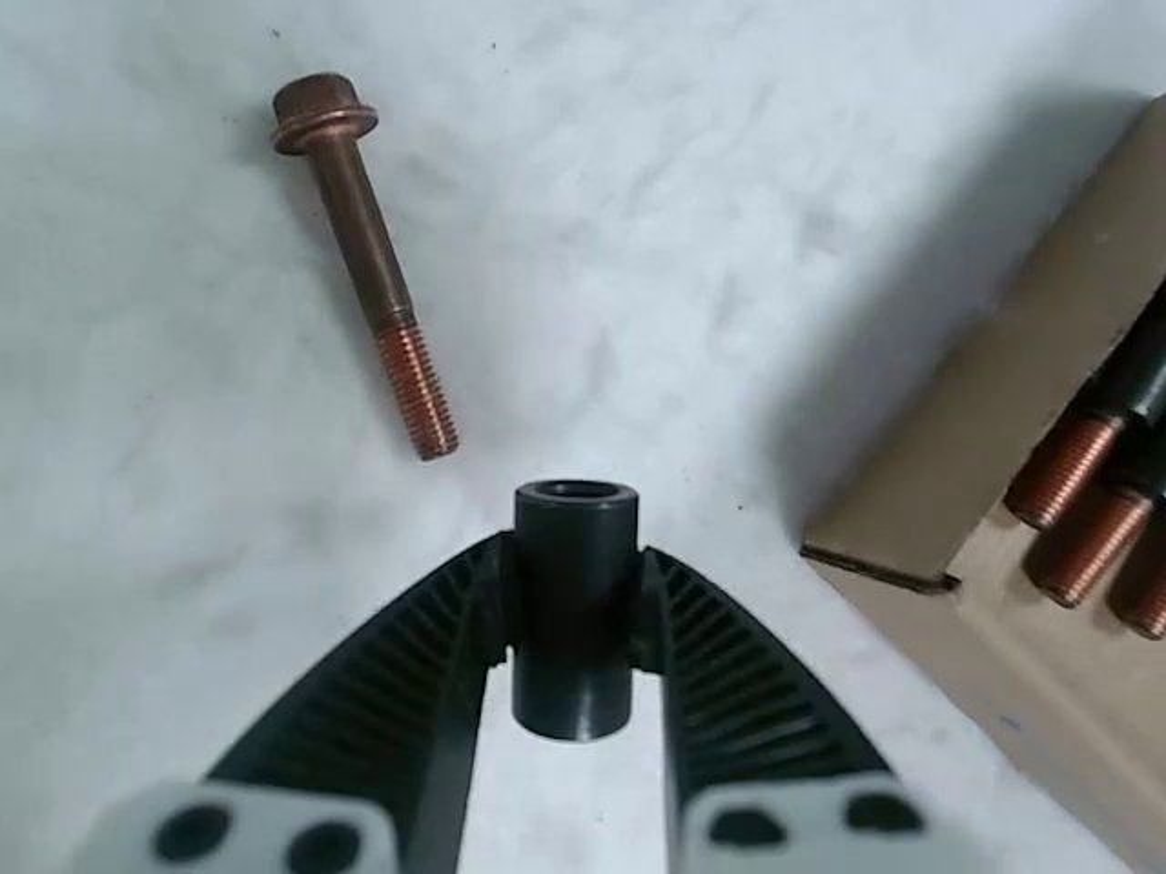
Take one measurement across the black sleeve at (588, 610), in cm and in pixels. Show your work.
Real span ≈ 1.7 cm
Endpoints: (522, 610), (635, 611)
Apparent span = √((635 − 522)² + (611 − 610)²) = 113 px
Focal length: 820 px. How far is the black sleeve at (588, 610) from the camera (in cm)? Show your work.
Depth = focal length × real span / apparent span = 820 × 1.7 / 113 = 12.3 cm
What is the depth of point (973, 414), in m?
0.156
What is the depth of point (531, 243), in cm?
16.9
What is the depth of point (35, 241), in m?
0.151
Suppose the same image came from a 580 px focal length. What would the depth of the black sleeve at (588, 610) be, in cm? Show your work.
Depth = focal length × real span / apparent span = 580 × 1.7 / 113 = 8.7 cm
